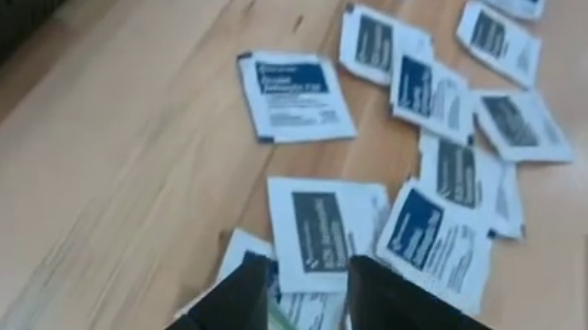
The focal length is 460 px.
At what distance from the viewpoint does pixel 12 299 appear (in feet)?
0.461

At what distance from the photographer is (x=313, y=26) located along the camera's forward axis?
254 mm

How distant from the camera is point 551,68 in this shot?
0.304 m

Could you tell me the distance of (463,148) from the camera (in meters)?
0.239

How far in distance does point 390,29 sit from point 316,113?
0.273 ft

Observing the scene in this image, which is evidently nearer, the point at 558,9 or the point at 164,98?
the point at 164,98

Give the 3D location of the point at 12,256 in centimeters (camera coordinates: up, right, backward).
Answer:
(-3.1, -9.5, -14.7)

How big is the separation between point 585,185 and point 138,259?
0.774 ft

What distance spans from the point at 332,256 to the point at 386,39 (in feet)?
0.450

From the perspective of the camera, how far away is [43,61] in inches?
7.47

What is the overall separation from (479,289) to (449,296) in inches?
0.66

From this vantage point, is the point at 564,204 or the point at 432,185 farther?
the point at 564,204

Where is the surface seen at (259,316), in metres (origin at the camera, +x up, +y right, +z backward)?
(-0.027, -0.006, -0.081)

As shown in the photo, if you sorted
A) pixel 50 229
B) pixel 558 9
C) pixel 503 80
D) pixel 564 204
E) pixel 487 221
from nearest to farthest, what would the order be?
1. pixel 50 229
2. pixel 487 221
3. pixel 564 204
4. pixel 503 80
5. pixel 558 9

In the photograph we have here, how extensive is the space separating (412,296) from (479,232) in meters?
0.148

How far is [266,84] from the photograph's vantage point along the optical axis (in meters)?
0.221

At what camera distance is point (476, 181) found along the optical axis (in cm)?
23.0

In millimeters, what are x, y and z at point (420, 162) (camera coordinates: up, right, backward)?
(1, 61, -227)

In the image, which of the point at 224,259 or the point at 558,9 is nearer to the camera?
the point at 224,259

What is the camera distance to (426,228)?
0.205 metres

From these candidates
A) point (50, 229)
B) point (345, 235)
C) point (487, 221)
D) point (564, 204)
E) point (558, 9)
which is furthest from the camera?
point (558, 9)

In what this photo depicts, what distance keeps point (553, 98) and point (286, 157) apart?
18.3cm

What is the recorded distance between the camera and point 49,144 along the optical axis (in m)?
0.172
